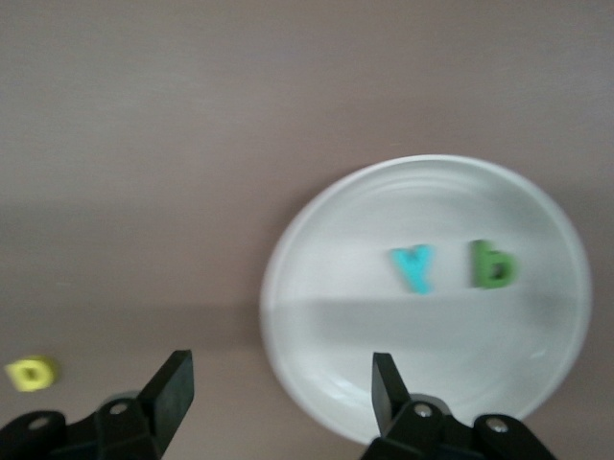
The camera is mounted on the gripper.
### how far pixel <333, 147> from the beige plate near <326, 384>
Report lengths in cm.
Approximately 16.3 cm.

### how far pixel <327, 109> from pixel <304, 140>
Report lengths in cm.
Approximately 2.4 cm.

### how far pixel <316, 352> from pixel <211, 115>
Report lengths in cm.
Approximately 17.3 cm.

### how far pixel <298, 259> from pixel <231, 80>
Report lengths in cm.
Approximately 12.0 cm.

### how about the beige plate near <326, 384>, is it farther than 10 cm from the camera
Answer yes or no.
yes

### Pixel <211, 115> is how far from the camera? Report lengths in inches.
Roughly 9.3 in.

